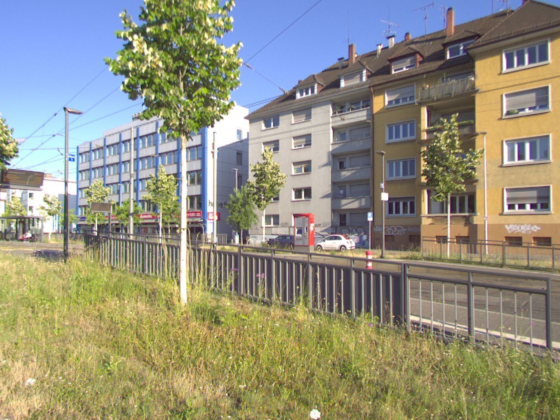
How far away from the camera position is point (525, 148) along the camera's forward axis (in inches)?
1351

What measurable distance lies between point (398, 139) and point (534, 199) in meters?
12.1

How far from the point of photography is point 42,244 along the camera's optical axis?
3903cm

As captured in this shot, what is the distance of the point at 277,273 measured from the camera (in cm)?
643

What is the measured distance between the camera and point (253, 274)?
263 inches

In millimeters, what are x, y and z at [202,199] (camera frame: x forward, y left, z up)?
(52030, 10238, 1288)

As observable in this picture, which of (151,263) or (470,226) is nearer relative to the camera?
(151,263)

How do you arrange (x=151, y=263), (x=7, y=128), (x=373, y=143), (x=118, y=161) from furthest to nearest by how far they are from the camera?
(x=118, y=161)
(x=373, y=143)
(x=7, y=128)
(x=151, y=263)

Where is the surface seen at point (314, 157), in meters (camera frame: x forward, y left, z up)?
(42.55, -3.48, 5.37)

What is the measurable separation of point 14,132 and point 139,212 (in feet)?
143

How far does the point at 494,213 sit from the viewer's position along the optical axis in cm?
3064

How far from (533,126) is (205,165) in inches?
1393

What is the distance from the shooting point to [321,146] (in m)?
42.0

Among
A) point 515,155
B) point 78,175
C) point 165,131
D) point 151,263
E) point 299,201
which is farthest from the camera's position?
point 78,175

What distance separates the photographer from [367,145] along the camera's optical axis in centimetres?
3930

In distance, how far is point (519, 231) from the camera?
29678 mm

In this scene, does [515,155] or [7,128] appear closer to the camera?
[7,128]

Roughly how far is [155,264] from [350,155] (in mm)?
34986

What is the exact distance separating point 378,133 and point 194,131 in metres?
34.9

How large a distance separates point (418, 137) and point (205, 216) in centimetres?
2755

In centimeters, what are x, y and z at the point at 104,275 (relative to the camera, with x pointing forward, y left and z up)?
(761, 350, -127)

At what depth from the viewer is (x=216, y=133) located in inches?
295

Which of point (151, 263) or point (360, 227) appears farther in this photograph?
point (360, 227)
